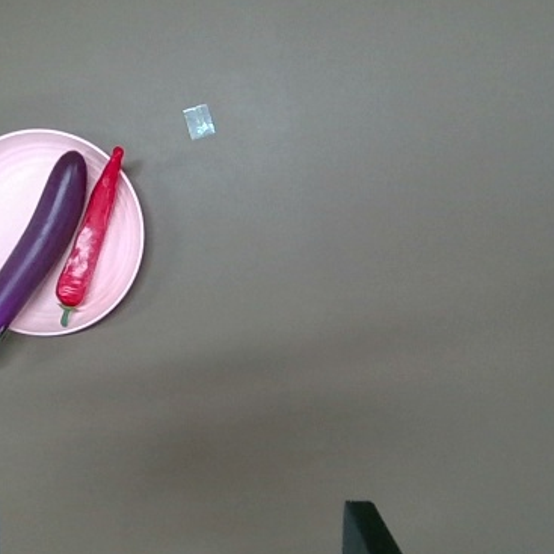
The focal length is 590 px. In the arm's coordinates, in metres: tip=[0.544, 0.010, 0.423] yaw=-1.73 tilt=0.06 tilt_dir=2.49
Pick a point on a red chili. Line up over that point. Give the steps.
Red chili: at (79, 269)
Spot straight below the gripper: (211, 294)
Gap right in the image ≈ -0.125 m
Gap up in the image ≈ 0.032 m
Image right, in the arm's axes = (cos(yaw), sin(yaw)) = (cos(-1.73), sin(-1.73)) = (-0.159, -0.987)
Image up, in the arm's axes = (-sin(yaw), cos(yaw)) = (0.987, -0.159)
Move = gap right × image right + gap up × image up = -0.125 × (-0.159, -0.987) + 0.032 × (0.987, -0.159) = (0.051, 0.118) m
Target = tip + move = (0.544, 0.010) + (0.051, 0.118) = (0.595, 0.128) m
Distance to move = √(0.051² + 0.118²) = 0.129 m
Lined up before the move (within 0.02 m)? 0.129 ≥ 0.02, so no
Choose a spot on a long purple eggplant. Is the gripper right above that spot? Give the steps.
Long purple eggplant: at (52, 225)
Spot straight below the gripper: (211, 294)
Gap right in the image ≈ -0.144 m
Gap up in the image ≈ 0.073 m
Image right, in the arm's axes = (cos(yaw), sin(yaw)) = (cos(-1.73), sin(-1.73)) = (-0.159, -0.987)
Image up, in the arm's axes = (-sin(yaw), cos(yaw)) = (0.987, -0.159)
Move = gap right × image right + gap up × image up = -0.144 × (-0.159, -0.987) + 0.073 × (0.987, -0.159) = (0.095, 0.131) m
Target = tip + move = (0.544, 0.010) + (0.095, 0.131) = (0.639, 0.141) m
Distance to move = √(0.095² + 0.131²) = 0.162 m
Lined up (within 0.02 m)? 0.162 ≥ 0.02, so no
